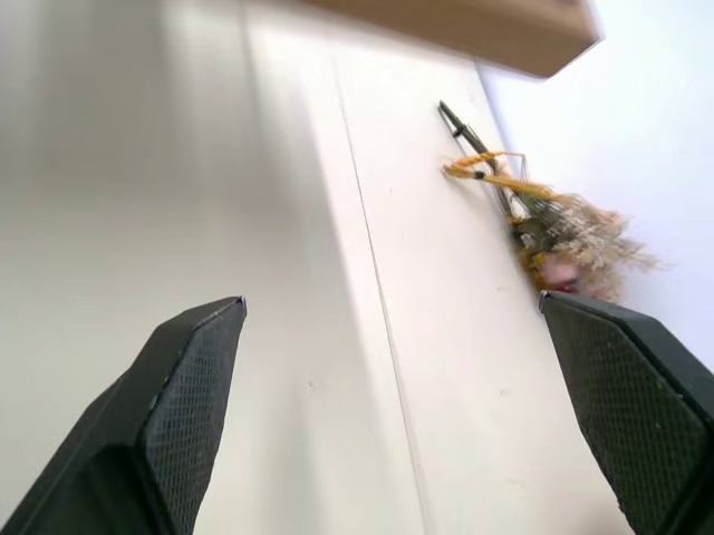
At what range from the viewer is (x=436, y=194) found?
1.484 feet

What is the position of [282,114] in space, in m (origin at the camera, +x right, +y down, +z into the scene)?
(-0.047, -0.106, 0.305)

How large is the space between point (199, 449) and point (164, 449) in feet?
0.04

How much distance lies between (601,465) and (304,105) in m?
0.30

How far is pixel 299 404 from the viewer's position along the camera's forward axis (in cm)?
21.4

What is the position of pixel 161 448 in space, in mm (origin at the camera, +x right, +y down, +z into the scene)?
(-26, 25, 60)

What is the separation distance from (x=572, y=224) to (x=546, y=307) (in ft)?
1.24

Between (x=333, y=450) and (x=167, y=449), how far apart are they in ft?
0.56

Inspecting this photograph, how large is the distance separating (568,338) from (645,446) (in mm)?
27

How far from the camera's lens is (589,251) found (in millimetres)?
439

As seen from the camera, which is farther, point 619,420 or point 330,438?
point 330,438

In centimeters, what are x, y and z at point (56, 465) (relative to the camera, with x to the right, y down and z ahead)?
(-3.7, 2.5, 5.5)

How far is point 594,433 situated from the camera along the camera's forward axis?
0.08 metres

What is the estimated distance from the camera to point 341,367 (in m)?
0.24

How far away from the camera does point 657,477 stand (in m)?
0.06

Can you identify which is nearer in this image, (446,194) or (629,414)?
(629,414)

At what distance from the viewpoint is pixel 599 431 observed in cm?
7.8

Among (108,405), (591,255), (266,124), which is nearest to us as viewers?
(108,405)

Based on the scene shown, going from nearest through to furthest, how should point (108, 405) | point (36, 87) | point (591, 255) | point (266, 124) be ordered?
point (108, 405) → point (36, 87) → point (266, 124) → point (591, 255)

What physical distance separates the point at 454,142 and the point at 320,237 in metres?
0.33

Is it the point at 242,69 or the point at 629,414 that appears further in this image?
the point at 242,69

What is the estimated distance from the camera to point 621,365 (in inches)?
2.82

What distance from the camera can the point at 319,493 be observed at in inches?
7.96
